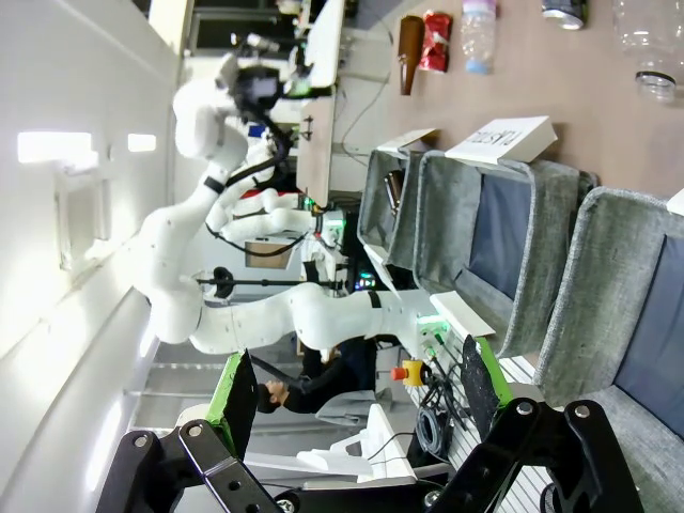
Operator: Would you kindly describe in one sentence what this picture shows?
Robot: The picture, which appears turned on its side, shows a white robotic arm in an indoor workspace beside a table holding grey fabric bins, bottles and other small items, with a seated person in the background.
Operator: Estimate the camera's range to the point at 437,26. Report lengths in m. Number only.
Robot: 0.65
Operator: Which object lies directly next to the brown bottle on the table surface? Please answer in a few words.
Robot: A crumpled red item
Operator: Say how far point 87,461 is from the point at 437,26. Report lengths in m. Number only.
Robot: 3.44
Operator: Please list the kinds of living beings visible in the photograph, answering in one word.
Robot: Person
